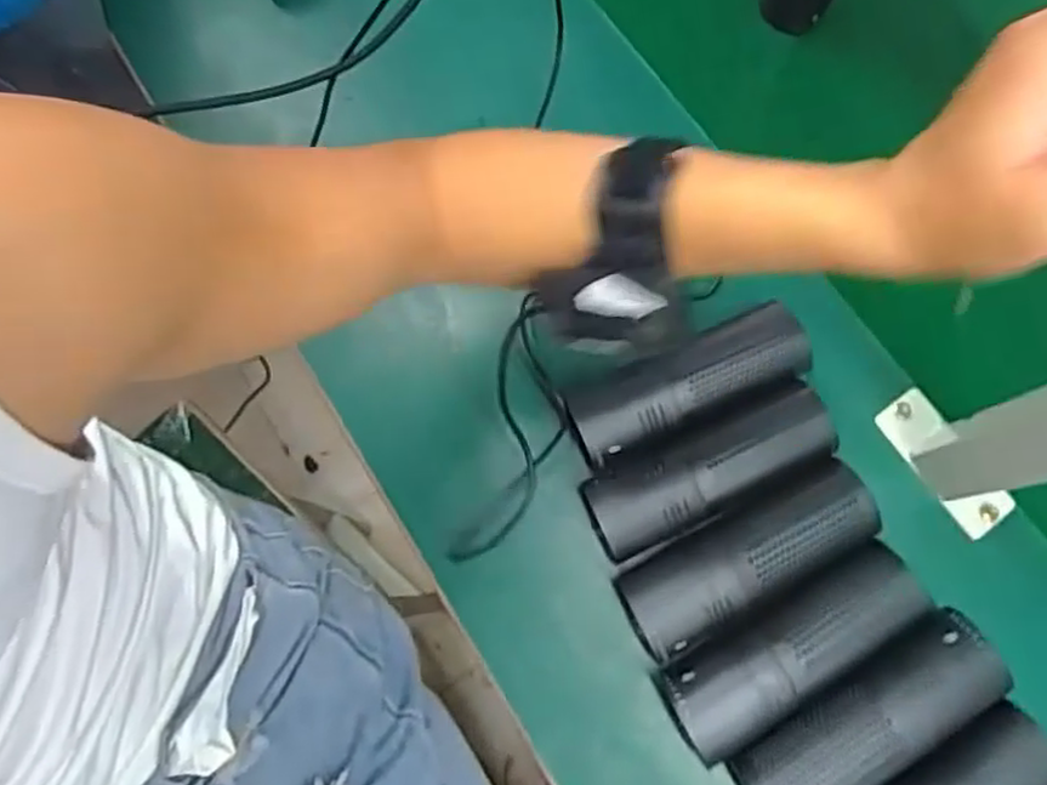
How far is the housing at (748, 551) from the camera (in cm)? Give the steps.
Opposite edges: (633, 628), (867, 489)
True size ≈ 17.0 cm
Size in pixels = √((867 − 633)² + (628 − 489)²) = 272 px
Focal length ≈ 810 px
Depth = focal length × true size ÷ size in pixels = 810 × 17.0 ÷ 272 = 50.6 cm
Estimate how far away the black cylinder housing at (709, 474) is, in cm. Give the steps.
Opposite edges: (592, 525), (828, 413)
True size ≈ 16.9 cm
Size in pixels = √((828 − 592)² + (525 − 413)²) = 261 px
Depth = focal length × true size ÷ size in pixels = 810 × 16.9 ÷ 261 = 52.4 cm
